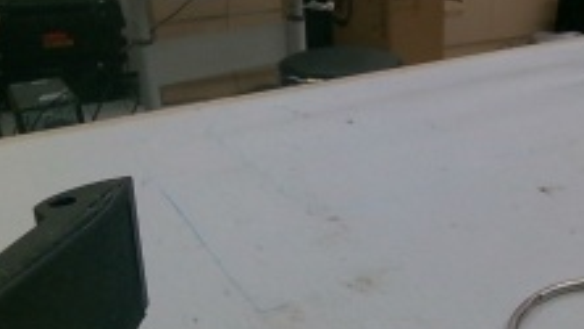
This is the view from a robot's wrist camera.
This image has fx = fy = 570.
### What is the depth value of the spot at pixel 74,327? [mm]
approx. 74 mm

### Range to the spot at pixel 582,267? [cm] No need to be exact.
approx. 22 cm

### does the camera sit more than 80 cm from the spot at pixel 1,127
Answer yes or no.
yes

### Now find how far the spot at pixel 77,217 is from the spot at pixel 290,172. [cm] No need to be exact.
approx. 26 cm

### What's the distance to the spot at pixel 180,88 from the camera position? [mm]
approx. 2099 mm

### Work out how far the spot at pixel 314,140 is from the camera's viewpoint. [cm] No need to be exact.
approx. 38 cm

